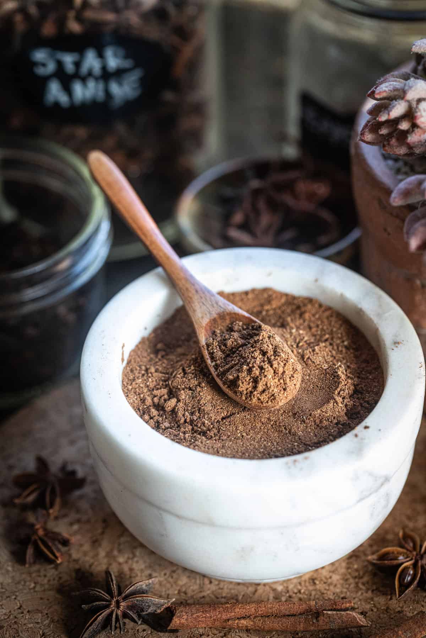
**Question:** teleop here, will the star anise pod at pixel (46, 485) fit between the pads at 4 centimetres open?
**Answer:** yes

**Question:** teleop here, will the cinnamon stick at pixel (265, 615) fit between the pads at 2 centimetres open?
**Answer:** yes

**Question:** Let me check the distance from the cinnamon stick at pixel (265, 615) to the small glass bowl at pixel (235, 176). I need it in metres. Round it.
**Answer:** It's about 0.22 metres.

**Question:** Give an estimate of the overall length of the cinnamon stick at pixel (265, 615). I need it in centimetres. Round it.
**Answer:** It's 6 centimetres long.

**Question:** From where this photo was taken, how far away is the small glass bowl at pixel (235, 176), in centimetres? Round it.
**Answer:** Approximately 51 centimetres.

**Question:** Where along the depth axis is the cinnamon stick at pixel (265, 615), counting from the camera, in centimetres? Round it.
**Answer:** Its depth is about 35 centimetres.

